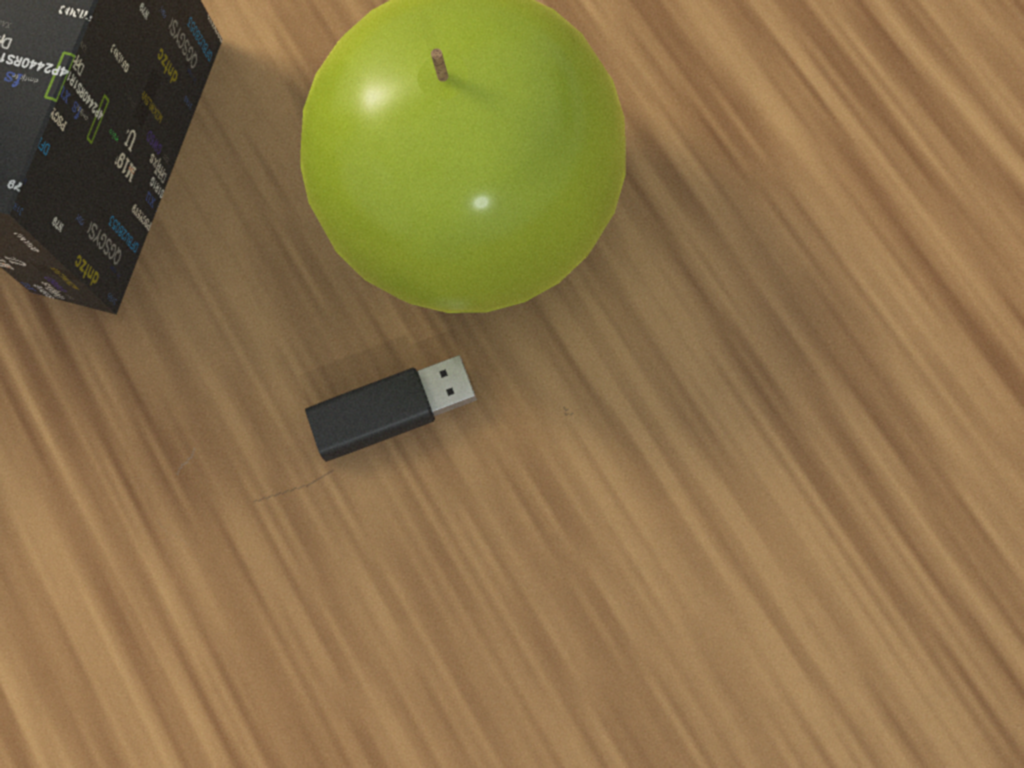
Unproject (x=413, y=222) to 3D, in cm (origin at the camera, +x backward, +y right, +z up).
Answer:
(-32.2, -2.2, 3.7)

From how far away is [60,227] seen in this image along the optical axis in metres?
0.35

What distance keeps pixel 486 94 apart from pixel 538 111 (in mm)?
12

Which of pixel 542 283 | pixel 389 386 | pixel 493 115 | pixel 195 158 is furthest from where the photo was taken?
pixel 195 158

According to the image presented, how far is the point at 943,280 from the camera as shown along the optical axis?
1.219 feet

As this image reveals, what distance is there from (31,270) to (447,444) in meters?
0.12

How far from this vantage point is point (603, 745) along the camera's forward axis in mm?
346

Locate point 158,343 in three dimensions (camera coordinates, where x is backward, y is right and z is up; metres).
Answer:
(-0.387, -0.096, 0.011)

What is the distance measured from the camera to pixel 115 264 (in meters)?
0.38

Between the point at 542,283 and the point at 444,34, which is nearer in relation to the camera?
the point at 444,34

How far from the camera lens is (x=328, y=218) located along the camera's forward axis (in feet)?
1.11

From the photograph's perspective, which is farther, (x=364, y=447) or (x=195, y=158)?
(x=195, y=158)

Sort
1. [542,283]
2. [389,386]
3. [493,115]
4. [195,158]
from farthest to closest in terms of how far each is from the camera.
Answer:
[195,158] → [389,386] → [542,283] → [493,115]

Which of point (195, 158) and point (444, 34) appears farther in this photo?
point (195, 158)

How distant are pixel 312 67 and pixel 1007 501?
0.22 metres

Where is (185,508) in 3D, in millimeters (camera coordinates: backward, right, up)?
(-373, -86, -33)

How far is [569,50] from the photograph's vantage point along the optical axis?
33.0 centimetres

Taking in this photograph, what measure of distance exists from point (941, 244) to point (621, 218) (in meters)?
0.08

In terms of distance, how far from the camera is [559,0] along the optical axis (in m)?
0.41

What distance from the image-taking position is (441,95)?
317mm

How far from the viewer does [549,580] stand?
0.36 meters

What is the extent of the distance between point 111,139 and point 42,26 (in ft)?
0.11

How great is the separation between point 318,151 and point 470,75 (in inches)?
1.62
